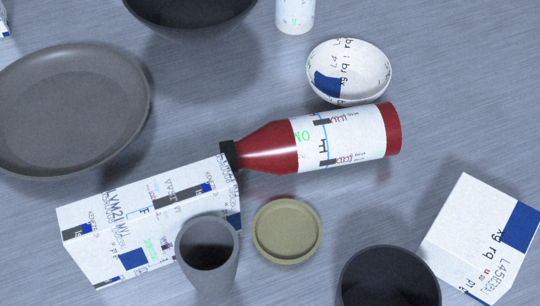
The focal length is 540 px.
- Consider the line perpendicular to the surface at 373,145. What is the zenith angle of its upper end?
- about 63°
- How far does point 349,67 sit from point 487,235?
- about 24.2 cm
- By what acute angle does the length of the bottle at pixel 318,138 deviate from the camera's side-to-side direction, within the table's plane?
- about 12°
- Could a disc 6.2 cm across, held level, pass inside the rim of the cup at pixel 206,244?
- no
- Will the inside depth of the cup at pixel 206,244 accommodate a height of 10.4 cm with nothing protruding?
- no
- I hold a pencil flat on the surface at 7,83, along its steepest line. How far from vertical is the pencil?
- about 51°
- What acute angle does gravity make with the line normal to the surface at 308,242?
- about 0°
